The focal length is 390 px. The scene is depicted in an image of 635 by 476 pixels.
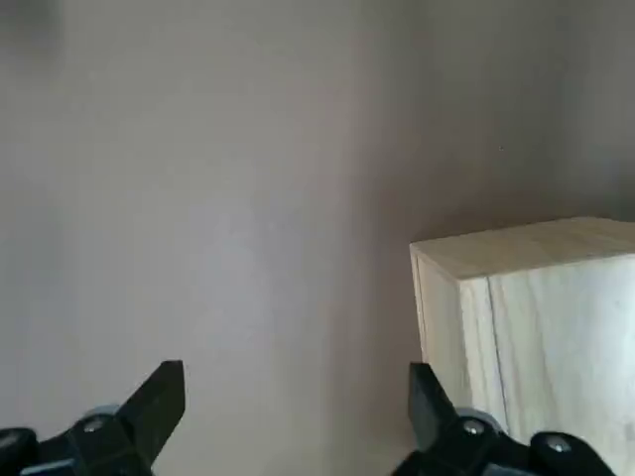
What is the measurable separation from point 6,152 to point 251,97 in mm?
357

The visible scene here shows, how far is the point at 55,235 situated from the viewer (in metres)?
0.560

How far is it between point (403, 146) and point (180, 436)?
0.565 meters

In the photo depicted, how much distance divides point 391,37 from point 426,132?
13.5cm

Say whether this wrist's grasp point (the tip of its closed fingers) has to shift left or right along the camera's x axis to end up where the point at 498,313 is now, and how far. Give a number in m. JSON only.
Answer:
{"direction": "right", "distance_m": 0.177}

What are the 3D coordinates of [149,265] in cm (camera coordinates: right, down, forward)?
(-25.1, 3.2, 56.7)

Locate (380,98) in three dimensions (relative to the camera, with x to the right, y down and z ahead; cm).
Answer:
(8.4, -19.9, 52.8)

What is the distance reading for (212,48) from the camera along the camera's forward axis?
518 mm

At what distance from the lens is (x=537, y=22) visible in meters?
0.512

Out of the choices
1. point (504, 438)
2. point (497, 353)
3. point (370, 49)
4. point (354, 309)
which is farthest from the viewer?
point (354, 309)

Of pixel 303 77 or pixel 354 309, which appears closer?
pixel 303 77

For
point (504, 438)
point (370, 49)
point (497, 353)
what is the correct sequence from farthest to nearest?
point (370, 49) > point (497, 353) > point (504, 438)

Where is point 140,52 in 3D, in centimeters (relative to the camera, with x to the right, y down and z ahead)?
(-24.3, -26.1, 51.9)

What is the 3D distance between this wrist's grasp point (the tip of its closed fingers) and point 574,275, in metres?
0.317

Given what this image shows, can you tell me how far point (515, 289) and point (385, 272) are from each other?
0.228 m

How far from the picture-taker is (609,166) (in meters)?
0.542

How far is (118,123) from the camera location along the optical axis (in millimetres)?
534

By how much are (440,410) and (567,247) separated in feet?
1.258

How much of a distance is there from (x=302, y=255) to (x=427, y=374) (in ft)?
1.457

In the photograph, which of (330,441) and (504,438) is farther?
(330,441)

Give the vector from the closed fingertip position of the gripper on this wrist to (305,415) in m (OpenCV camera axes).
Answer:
(-0.014, 0.221, 0.450)

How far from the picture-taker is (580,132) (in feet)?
1.755

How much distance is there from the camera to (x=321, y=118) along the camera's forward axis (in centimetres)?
53.2

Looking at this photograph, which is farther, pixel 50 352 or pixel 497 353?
pixel 50 352

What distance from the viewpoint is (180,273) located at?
1.865ft

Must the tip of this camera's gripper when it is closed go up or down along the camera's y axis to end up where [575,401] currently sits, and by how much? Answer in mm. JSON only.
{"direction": "down", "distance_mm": 106}

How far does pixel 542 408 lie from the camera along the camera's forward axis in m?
0.380
